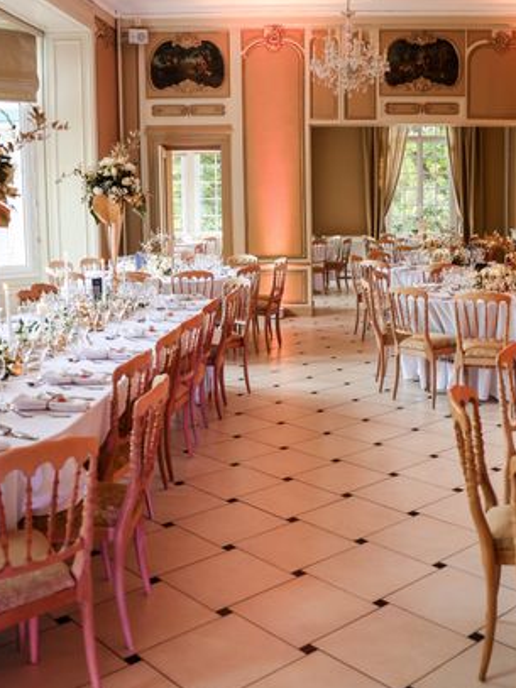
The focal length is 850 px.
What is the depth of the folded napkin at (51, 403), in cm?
367.4
